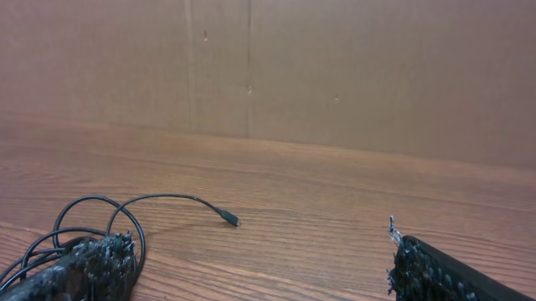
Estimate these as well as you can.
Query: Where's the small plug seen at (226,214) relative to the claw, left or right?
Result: Left
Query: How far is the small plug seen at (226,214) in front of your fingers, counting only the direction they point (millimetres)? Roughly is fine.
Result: 239 mm
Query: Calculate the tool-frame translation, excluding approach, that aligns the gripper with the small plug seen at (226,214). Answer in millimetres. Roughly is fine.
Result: 57 mm to the left / 173 mm down
